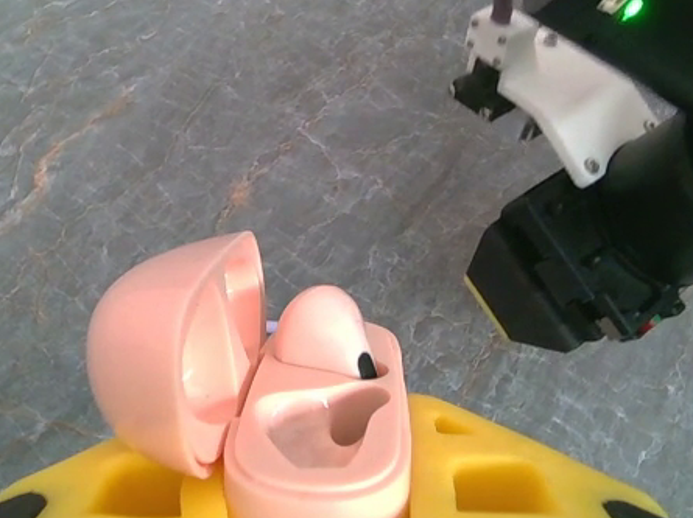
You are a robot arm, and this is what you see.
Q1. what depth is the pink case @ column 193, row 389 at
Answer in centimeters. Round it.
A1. 7 cm

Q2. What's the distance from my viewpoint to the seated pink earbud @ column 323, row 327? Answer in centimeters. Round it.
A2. 8 cm

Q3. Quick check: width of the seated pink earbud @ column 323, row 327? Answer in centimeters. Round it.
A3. 1 cm

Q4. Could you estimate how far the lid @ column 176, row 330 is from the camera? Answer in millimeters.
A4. 63 mm

